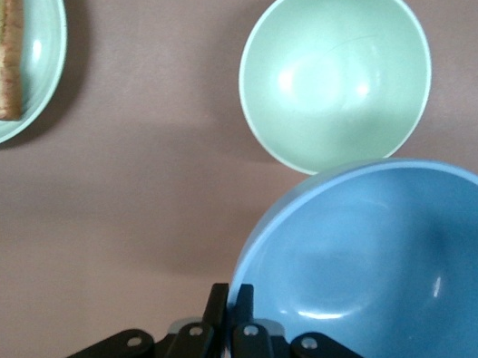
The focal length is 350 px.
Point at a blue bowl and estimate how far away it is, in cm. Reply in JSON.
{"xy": [399, 257], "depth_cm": 18.9}
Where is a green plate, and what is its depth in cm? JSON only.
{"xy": [44, 13], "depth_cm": 27.1}
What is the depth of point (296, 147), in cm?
27.8
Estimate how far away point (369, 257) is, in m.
0.19
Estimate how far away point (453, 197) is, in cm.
15.5
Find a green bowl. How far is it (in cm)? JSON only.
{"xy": [335, 72], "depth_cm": 29.0}
